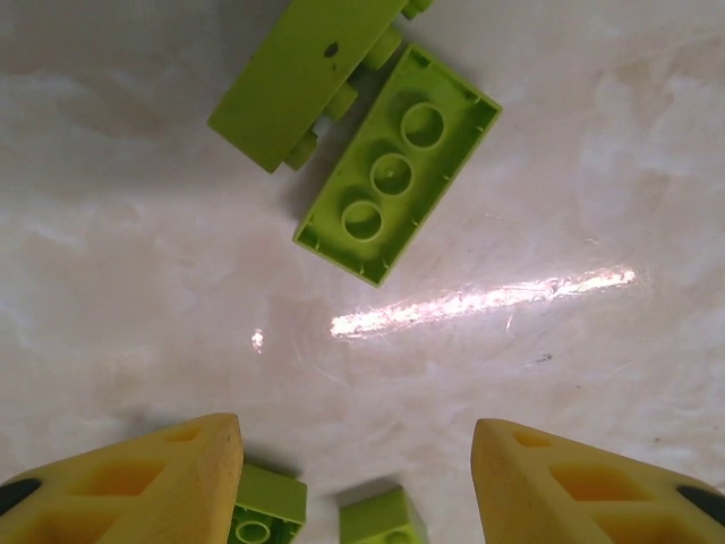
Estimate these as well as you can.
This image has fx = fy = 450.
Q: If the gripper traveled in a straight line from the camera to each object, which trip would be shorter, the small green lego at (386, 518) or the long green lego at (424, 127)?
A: the long green lego
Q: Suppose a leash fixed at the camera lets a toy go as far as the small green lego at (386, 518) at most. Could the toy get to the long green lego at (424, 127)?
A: yes
